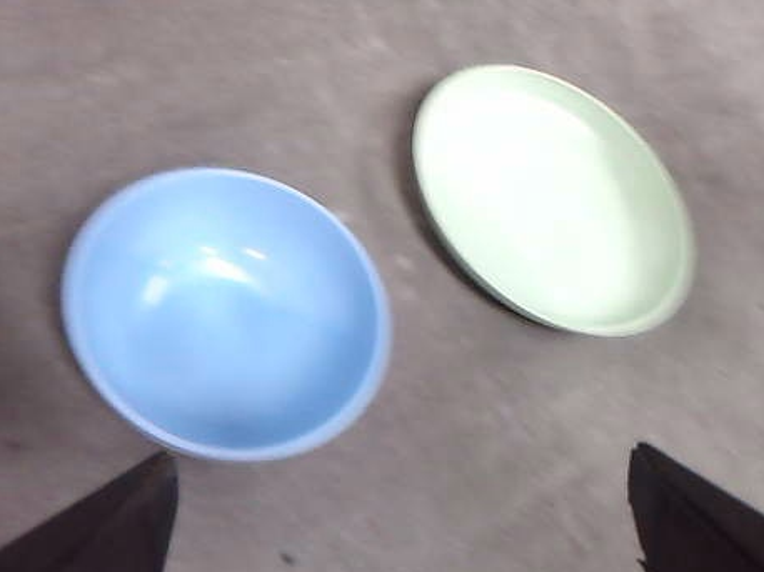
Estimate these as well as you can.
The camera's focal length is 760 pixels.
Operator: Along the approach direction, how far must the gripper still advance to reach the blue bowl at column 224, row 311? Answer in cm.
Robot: 23.9 cm
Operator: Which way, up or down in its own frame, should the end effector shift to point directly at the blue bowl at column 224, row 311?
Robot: down
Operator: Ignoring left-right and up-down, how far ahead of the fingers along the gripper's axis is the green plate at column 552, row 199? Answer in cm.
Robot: 39.6 cm
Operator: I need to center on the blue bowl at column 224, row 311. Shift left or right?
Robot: left
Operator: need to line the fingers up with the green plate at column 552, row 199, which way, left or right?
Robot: right
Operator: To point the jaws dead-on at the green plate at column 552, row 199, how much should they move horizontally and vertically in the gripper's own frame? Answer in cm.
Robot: right 9.8 cm, then down 5.2 cm
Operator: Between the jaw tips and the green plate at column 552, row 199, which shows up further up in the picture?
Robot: the green plate at column 552, row 199
